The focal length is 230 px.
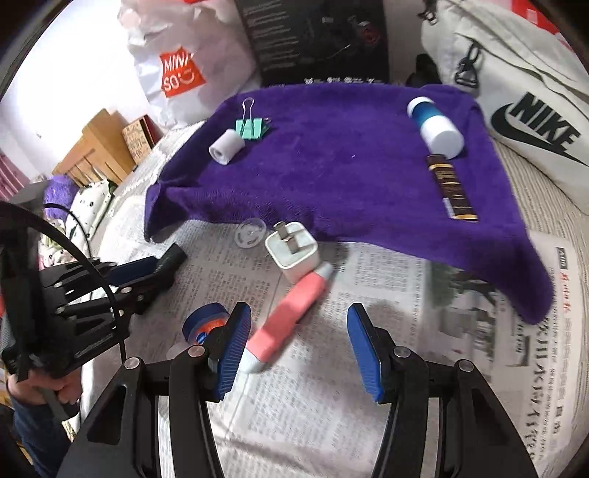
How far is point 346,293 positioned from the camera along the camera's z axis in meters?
0.141

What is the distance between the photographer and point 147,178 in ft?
0.965

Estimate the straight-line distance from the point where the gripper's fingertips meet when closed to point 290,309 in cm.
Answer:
0.7

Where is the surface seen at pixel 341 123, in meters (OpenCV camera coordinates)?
(0.049, -0.144, 0.226)

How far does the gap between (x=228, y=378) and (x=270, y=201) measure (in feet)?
0.357

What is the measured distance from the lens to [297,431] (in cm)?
10.2

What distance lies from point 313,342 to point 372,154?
6.66 inches

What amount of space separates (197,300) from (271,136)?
0.646 ft

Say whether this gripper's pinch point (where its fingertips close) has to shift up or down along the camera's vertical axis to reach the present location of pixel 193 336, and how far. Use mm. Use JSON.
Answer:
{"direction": "down", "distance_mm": 19}

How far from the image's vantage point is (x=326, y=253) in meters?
0.158

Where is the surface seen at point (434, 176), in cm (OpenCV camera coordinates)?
(11.3, -6.2, 15.8)

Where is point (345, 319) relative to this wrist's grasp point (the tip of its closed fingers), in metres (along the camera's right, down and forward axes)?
(0.028, 0.006, 0.004)

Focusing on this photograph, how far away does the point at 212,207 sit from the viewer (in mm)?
177

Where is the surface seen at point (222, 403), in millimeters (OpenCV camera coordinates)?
(-50, 101, 118)

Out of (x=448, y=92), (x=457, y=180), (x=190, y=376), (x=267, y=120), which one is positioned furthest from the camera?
(x=267, y=120)

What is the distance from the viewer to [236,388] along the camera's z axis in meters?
0.123

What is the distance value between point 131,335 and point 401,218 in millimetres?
237

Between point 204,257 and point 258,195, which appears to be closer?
point 258,195

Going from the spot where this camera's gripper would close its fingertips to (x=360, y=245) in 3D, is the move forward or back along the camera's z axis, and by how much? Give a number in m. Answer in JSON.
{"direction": "forward", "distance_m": 0.026}

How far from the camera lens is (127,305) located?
0.121m

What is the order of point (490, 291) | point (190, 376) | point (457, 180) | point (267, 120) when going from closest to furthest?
point (190, 376)
point (490, 291)
point (457, 180)
point (267, 120)

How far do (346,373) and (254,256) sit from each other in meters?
0.106

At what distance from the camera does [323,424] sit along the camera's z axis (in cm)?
10.2

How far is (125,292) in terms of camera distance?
0.129m

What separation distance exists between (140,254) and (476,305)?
30.8 cm

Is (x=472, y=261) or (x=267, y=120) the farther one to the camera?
(x=267, y=120)

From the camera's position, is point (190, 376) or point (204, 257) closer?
point (190, 376)
